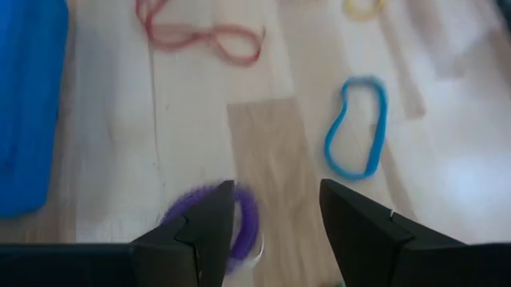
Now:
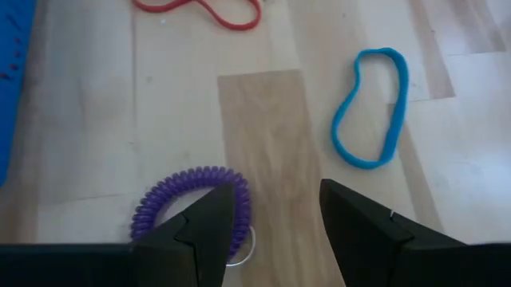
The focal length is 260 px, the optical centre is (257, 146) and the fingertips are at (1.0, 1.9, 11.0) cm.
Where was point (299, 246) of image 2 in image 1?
[302, 250]
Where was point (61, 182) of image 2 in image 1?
[94, 198]
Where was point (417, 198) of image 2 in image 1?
[399, 205]
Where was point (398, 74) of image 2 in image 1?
[378, 97]
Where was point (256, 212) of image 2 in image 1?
[263, 220]
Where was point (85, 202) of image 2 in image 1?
[115, 215]
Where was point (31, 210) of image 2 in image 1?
[69, 224]
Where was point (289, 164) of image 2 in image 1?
[290, 178]
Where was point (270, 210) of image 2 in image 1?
[275, 217]
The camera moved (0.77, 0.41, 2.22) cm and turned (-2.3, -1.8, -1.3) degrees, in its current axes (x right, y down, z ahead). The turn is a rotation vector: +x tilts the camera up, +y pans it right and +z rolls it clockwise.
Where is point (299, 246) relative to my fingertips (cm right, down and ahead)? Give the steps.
In image 1: (302, 250)
Lens distortion: small
With the camera's turn undone = (302, 250) rotated by (2.3, 1.8, 1.3) degrees = (307, 240)
Shift in x = 307 - 299 = 8 px, too small to triangulate
Depth by eye ~ 12.1 cm
Right of the camera = (x - centre x) * depth / focal length = (299 - 257) * 12.1 / 260 = 2.0 cm
Down from the camera = (y - centre y) * depth / focal length = (246 - 146) * 12.1 / 260 = 4.7 cm
From the fingertips = (right, down, depth) - fingertips = (2.0, 4.7, 12.1) - (1.0, 1.9, 11.0) = (1.0, 2.8, 1.1) cm
Would closing now pinch that exact spot? no
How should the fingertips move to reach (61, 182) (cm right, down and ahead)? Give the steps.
In image 1: (94, 198)
Lens distortion: small
With the camera's turn undone = (94, 198) rotated by (2.3, 1.8, 1.3) degrees = (105, 183)
Shift in x = 105 - 61 = 44 px
Pixels from centre = 105 - 257 = -152 px
Depth = (focal length * move right - pixels from centre * move ahead) / shift = (260 * 0.77 - (-152) * 2.22) / 44 = (200.2 - (-337.44)) / 44 = 537.64 / 44 = 12.2 cm
Right of the camera = (x - centre x) * depth / focal length = (61 - 257) * 12.2 / 260 = -9.2 cm
Down from the camera = (y - centre y) * depth / focal length = (182 - 146) * 12.2 / 260 = 1.7 cm
From the fingertips = (right, down, depth) - fingertips = (-9.2, 1.7, 12.2) - (1.0, 1.9, 11.0) = (-10.2, -0.2, 1.2) cm
Would closing now pinch that exact spot? no
